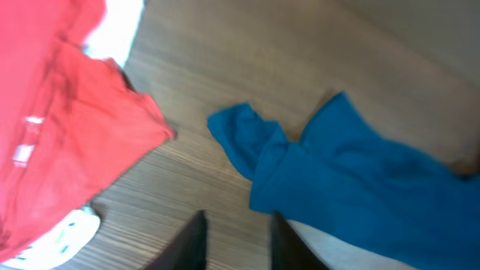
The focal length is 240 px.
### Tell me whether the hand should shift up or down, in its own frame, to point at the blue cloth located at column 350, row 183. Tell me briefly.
Go down.

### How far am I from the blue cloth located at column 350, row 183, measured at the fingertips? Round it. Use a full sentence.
Measured from the fingertips, the blue cloth is 37 cm away.

